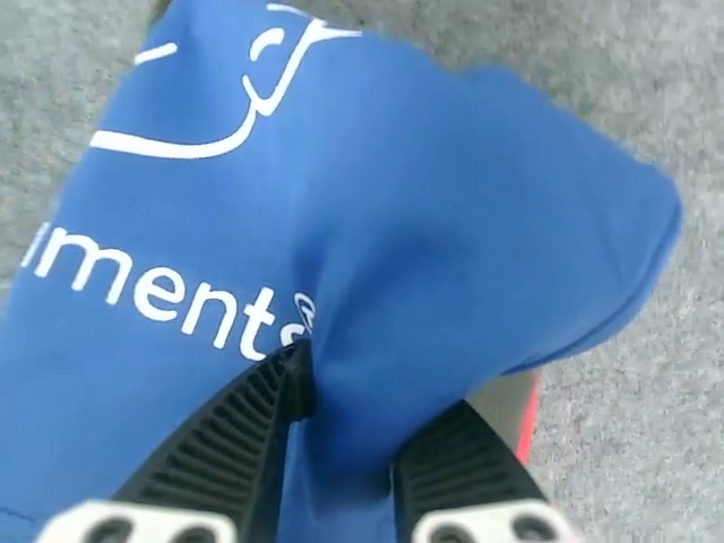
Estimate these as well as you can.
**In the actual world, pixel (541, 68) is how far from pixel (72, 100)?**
about 0.167 meters

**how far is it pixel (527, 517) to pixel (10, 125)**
about 0.188 meters

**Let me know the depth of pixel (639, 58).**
about 0.203 meters

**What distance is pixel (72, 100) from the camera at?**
about 0.169 meters

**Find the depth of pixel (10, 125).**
about 0.166 meters

